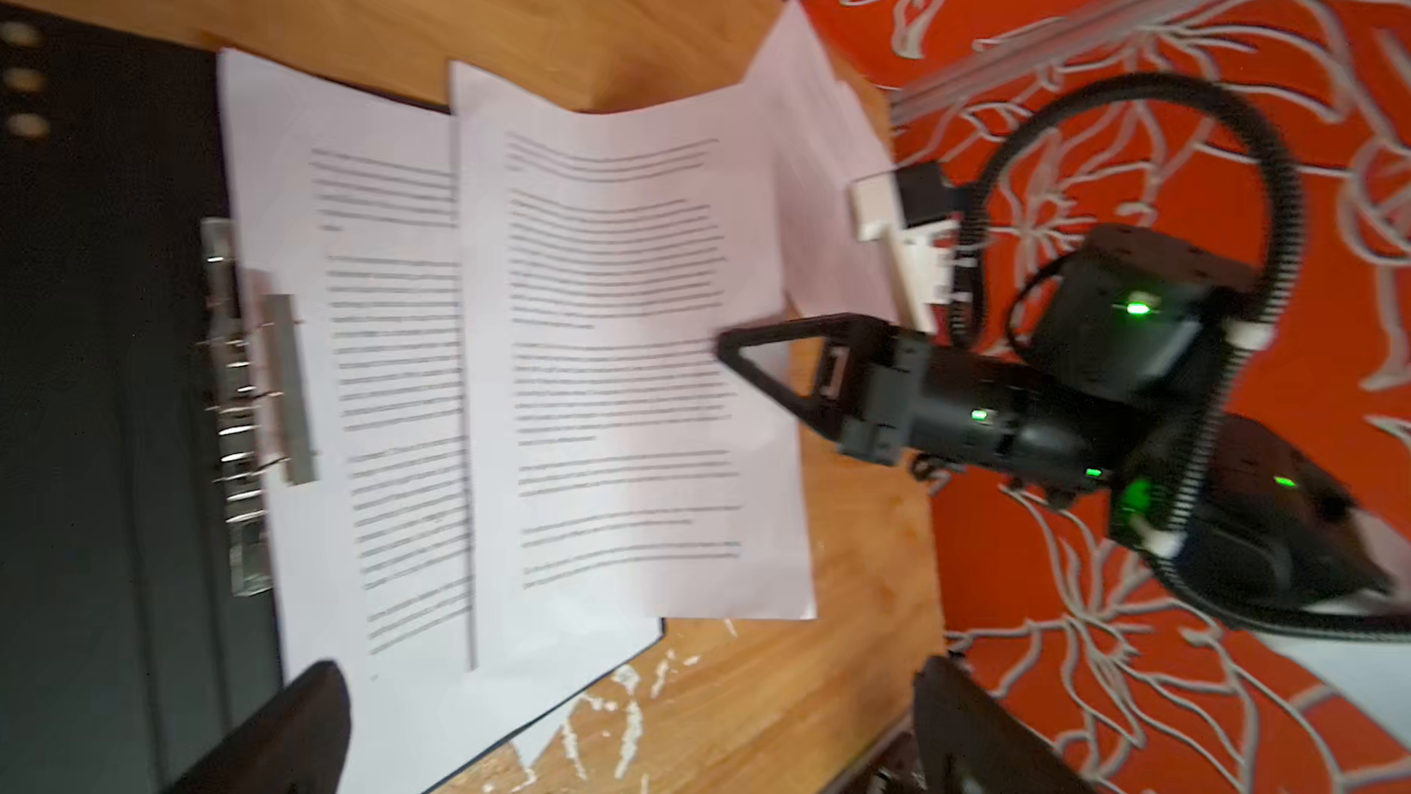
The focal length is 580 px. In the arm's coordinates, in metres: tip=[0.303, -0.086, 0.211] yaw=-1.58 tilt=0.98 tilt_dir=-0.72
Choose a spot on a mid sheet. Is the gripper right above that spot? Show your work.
Mid sheet: at (634, 460)
Going straight down, the gripper lands at: (275, 578)
Error right in the image ≈ 0.194 m
Error up in the image ≈ 0.050 m
Image right, in the arm's axes = (cos(yaw), sin(yaw)) = (cos(-1.58), sin(-1.58)) = (-0.009, -1.000)
Image up, in the arm's axes = (-sin(yaw), cos(yaw)) = (1.000, -0.009)
Move = error right · image right + error up · image up = 0.194 · (-0.009, -1.000) + 0.050 · (1.000, -0.009) = (0.048, -0.194) m
New position = tip + move = (0.303, -0.086) + (0.048, -0.194) = (0.351, -0.280) m
Length of the move = √(0.048² + (-0.194)²) = 0.200 m
Lined up (within 0.02 m)? 0.200 ≥ 0.02, so no
